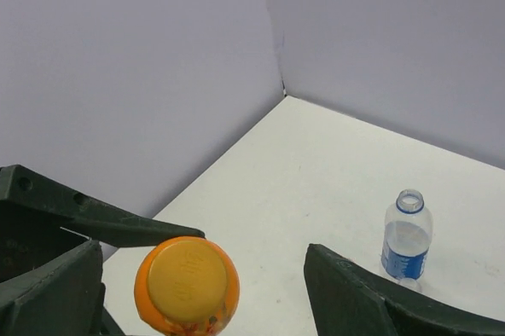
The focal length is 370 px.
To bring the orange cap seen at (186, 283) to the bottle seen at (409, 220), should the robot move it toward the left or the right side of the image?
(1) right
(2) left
1
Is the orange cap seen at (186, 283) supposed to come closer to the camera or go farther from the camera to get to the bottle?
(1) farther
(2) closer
1
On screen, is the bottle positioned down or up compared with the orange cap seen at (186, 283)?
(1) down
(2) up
2
